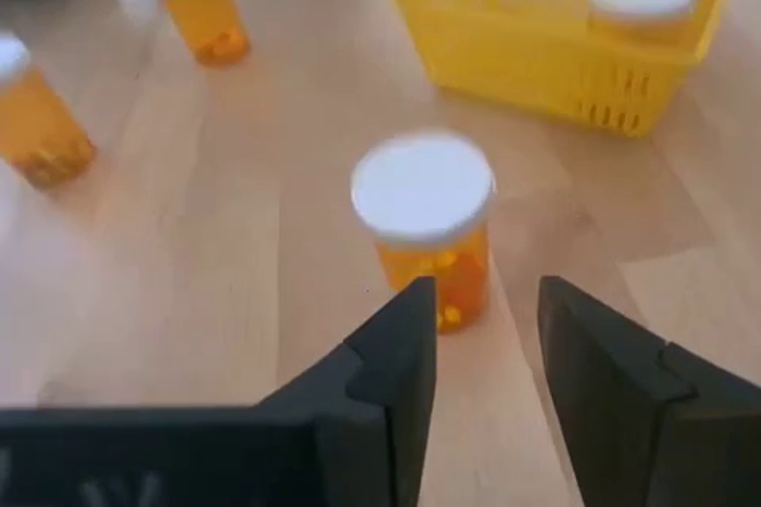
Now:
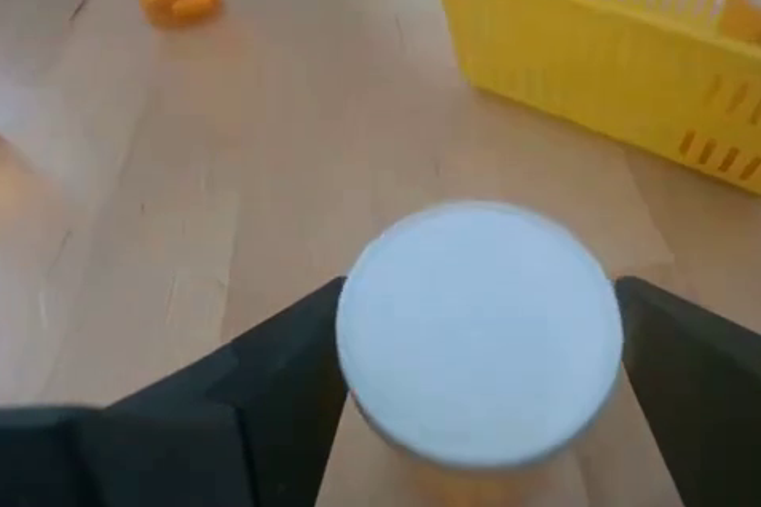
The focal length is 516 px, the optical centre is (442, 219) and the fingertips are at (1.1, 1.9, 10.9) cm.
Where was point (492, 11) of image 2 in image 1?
[442, 34]
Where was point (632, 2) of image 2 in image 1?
[539, 16]
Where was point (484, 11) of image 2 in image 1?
[437, 34]
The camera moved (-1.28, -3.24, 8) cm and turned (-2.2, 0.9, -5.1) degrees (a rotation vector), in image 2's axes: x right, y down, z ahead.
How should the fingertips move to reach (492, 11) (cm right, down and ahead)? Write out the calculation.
Same point in image 1: (442, 34)
Lens distortion: small
Corrected for the turn = (442, 34) rotated by (2.2, -0.9, 5.1) degrees = (451, 12)
Parallax in x = 451 - 492 = -41 px
Pixels from centre = 451 - 442 = 9 px
Depth = (focal length * move right - pixels from centre * move ahead) / parallax = (516 * (-1.28) - 9 * 8) / (-41) = (-660.48 - 72) / (-41) = -732.48 / (-41) = 17.9 cm
Right of the camera = (x - centre x) * depth / focal length = (492 - 442) * 17.9 / 516 = 1.7 cm
Down from the camera = (y - centre y) * depth / focal length = (11 - 219) * 17.9 / 516 = -7.2 cm
Offset = (right, down, depth) - fingertips = (1.7, -7.2, 17.9) - (1.1, 1.9, 10.9) = (0.6, -9.1, 7.0) cm
Between the fingers? no
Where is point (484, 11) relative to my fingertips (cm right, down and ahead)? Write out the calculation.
Same point in image 1: (437, 34)
Lens distortion: small
Corrected for the turn = (437, 34) rotated by (2.2, -0.9, 5.1) degrees = (446, 11)
Parallax in x = 446 - 484 = -38 px
Pixels from centre = 446 - 442 = 4 px
Depth = (focal length * move right - pixels from centre * move ahead) / parallax = (516 * (-1.28) - 4 * 8) / (-38) = (-660.48 - 32) / (-38) = -692.48 / (-38) = 18.2 cm
Right of the camera = (x - centre x) * depth / focal length = (484 - 442) * 18.2 / 516 = 1.5 cm
Down from the camera = (y - centre y) * depth / focal length = (11 - 219) * 18.2 / 516 = -7.3 cm
Offset = (right, down, depth) - fingertips = (1.5, -7.3, 18.2) - (1.1, 1.9, 10.9) = (0.4, -9.2, 7.3) cm
Between the fingers? no
